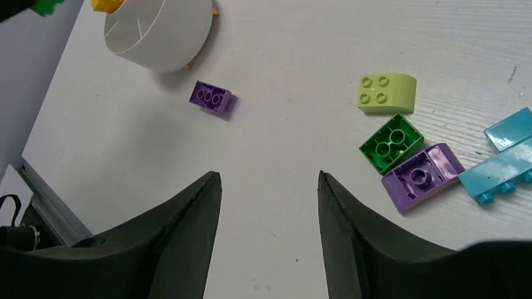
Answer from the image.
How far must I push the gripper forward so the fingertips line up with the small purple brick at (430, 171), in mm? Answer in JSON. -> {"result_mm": 78}
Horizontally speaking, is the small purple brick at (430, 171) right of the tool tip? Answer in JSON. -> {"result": true}
